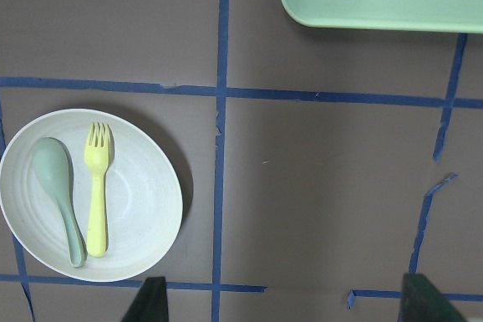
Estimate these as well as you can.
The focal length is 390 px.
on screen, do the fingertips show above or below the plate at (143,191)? The fingertips appear below the plate at (143,191) in the picture.
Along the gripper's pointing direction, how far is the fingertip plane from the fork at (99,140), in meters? Estimated 0.265 m.
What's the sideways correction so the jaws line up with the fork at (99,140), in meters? Something like 0.183 m left.
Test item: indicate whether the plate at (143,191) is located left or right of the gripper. Going by the photo, left.
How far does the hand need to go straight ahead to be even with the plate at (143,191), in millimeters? Roughly 284 mm ahead of the tips.
